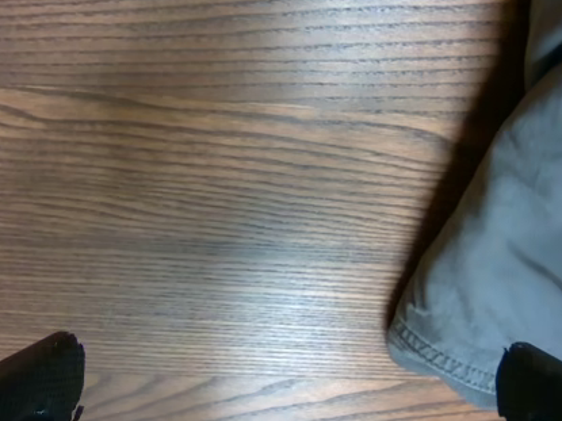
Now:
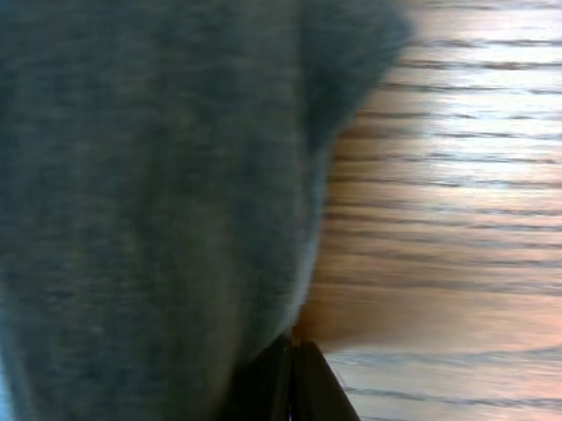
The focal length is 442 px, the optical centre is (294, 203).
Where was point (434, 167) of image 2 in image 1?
out of view
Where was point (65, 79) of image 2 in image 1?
out of view
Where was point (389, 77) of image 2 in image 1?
out of view
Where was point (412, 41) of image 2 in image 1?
out of view
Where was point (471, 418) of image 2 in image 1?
out of view
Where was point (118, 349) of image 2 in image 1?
out of view
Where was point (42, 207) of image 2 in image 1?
out of view
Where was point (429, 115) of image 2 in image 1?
out of view
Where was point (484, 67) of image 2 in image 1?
out of view
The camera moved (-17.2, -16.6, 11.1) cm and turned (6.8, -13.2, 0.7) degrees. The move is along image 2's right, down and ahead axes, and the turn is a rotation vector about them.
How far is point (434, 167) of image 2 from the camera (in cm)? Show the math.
Same point in image 1: out of view, so can't triangulate
Depth by eye ≈ 9.1 cm
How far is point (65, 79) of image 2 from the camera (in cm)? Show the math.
Same point in image 1: out of view, so can't triangulate
Depth by eye ≈ 8.5 cm
